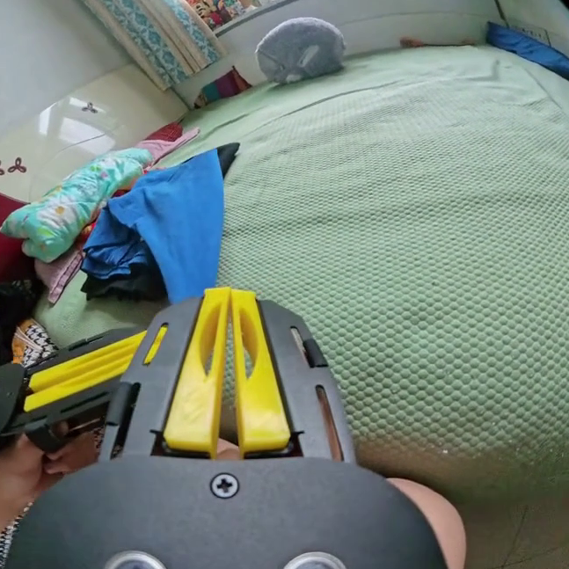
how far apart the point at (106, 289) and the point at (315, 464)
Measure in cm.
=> About 40.2 centimeters apart.
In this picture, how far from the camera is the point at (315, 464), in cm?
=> Approximately 4.8 centimeters.
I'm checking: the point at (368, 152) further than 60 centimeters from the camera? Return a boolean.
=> false
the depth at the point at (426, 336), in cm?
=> That's 15.7 centimeters.
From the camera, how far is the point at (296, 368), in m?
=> The point at (296, 368) sits about 0.078 meters away.
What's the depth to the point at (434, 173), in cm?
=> Roughly 23.7 centimeters from the viewpoint.
